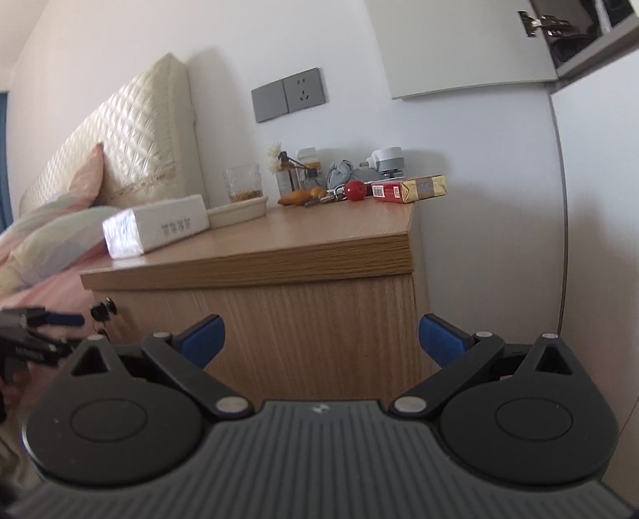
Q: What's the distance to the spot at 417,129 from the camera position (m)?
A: About 0.54m.
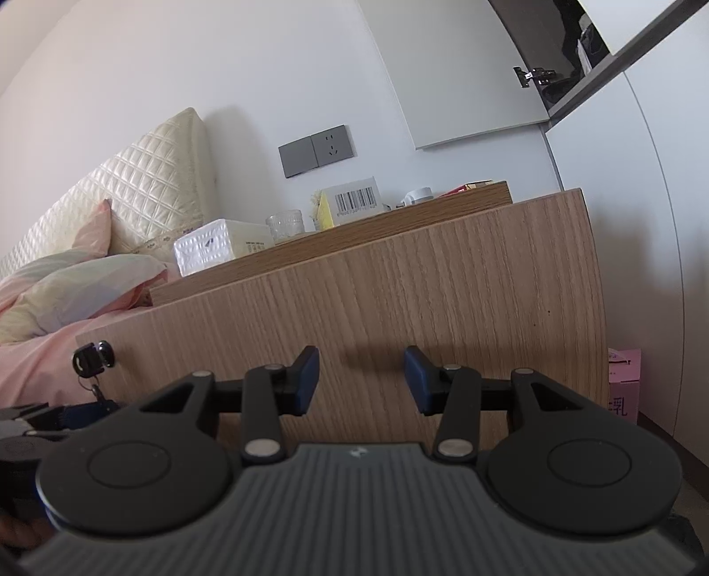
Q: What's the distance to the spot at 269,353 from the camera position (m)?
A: About 0.16m.
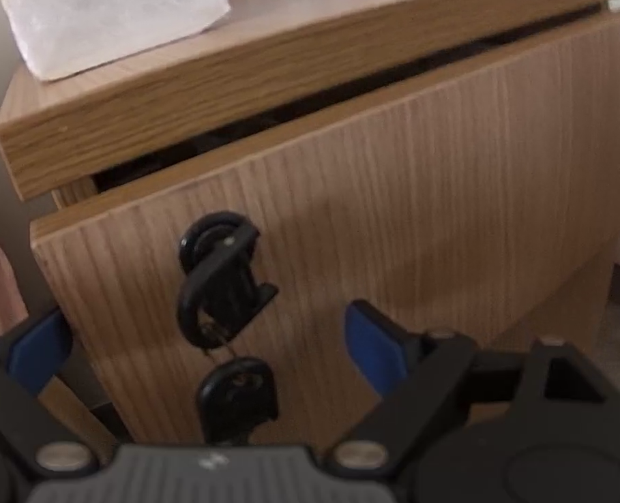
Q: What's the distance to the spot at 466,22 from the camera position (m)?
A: About 0.20m.
